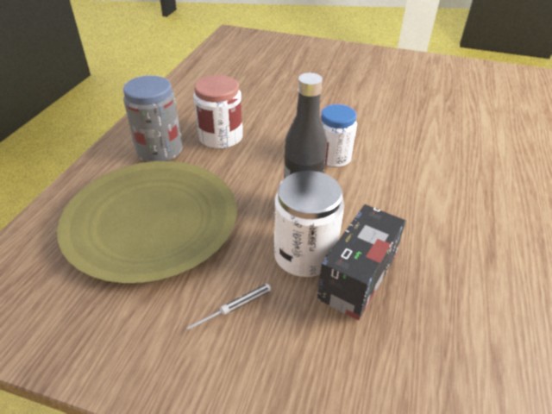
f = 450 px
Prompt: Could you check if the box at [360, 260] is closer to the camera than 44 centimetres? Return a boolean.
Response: false

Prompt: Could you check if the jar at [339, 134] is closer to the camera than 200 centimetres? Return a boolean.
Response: true

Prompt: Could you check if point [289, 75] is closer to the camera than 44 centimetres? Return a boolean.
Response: false

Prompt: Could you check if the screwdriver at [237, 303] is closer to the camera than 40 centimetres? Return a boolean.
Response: false

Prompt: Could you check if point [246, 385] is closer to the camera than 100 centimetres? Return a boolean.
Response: true

